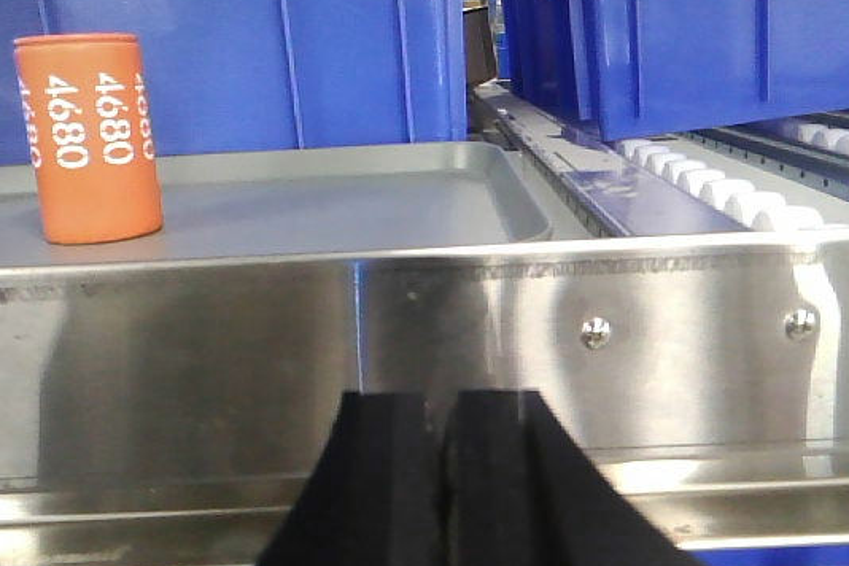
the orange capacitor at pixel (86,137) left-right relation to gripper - left
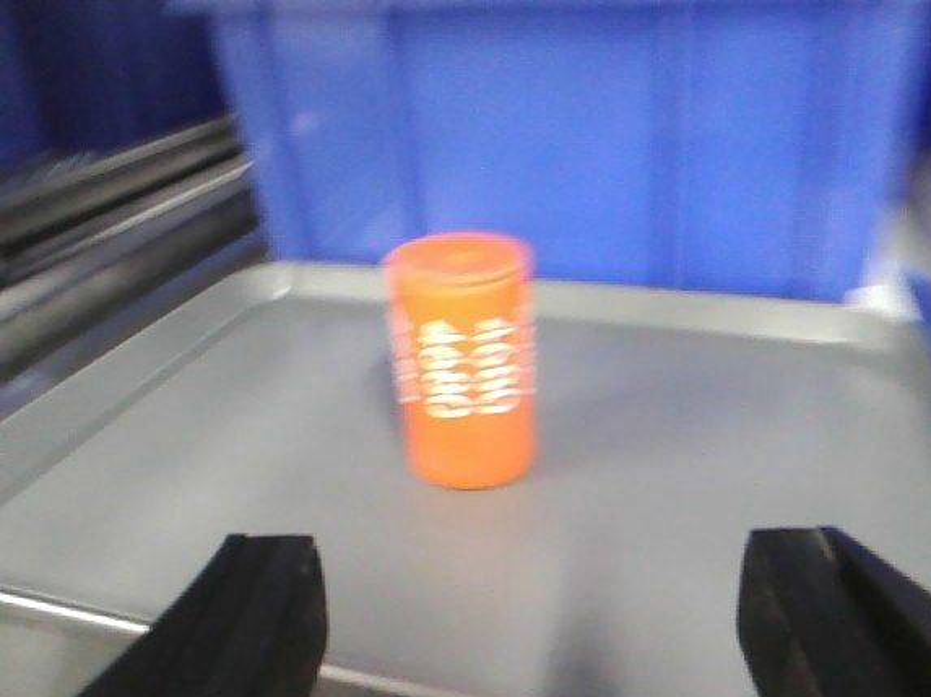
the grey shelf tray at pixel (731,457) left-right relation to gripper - right
